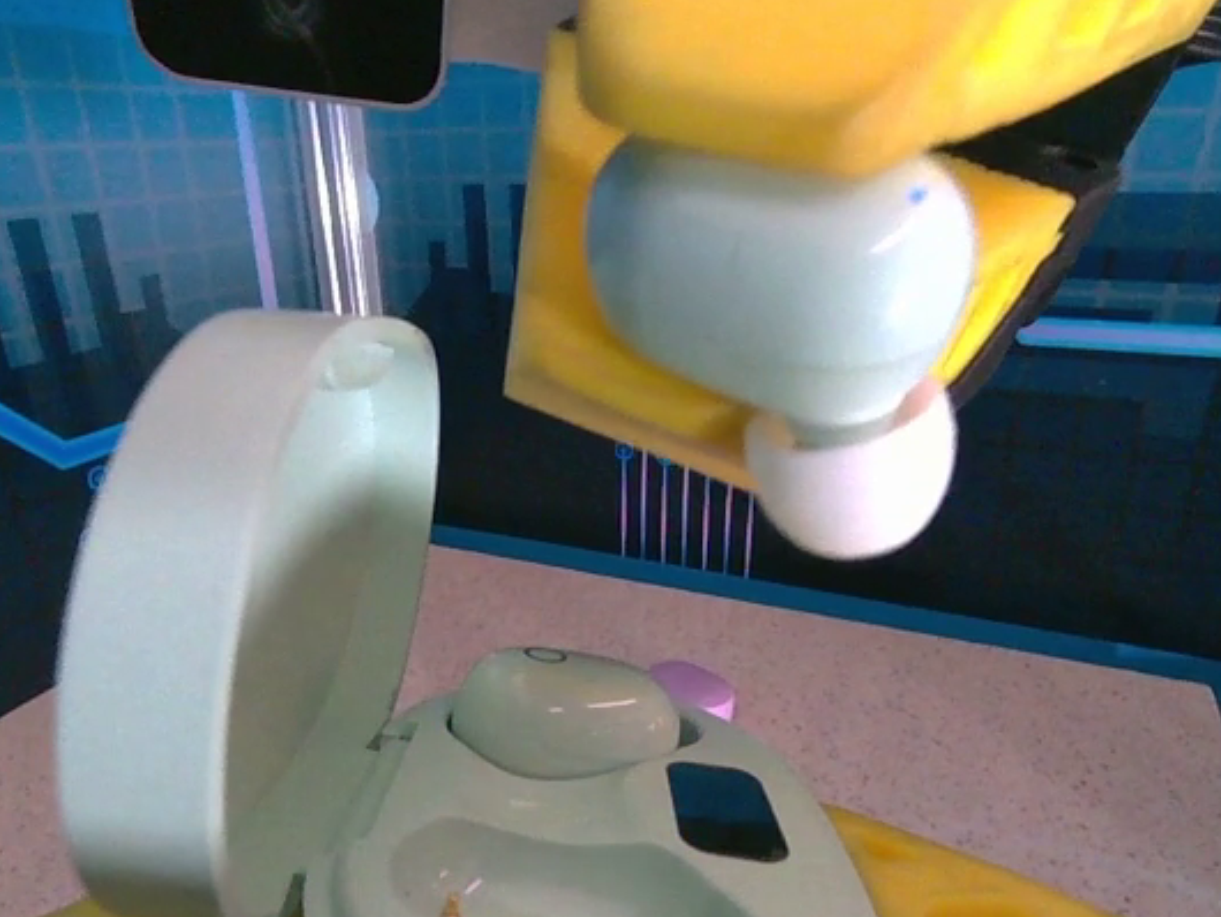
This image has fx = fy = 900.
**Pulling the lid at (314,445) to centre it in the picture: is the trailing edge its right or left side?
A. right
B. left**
B

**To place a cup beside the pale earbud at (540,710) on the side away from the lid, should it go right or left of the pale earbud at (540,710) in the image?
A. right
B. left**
A

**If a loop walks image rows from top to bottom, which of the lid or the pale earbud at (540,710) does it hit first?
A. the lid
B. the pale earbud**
A

